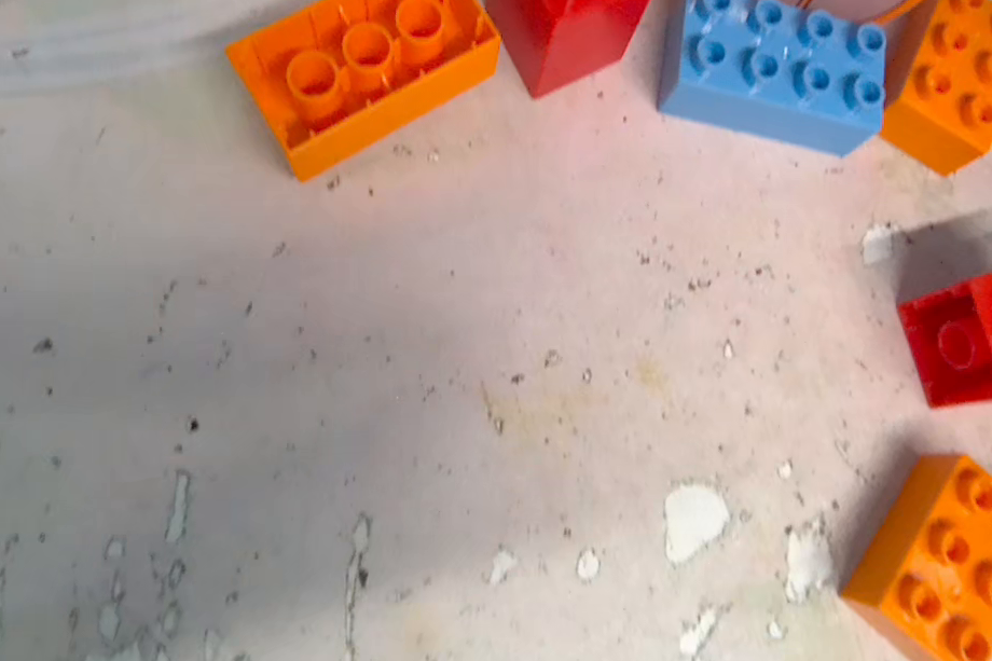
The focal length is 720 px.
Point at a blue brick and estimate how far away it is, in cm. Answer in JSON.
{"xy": [773, 71], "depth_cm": 21.0}
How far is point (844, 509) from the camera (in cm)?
20.9
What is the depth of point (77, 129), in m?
0.194
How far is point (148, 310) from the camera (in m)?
0.187
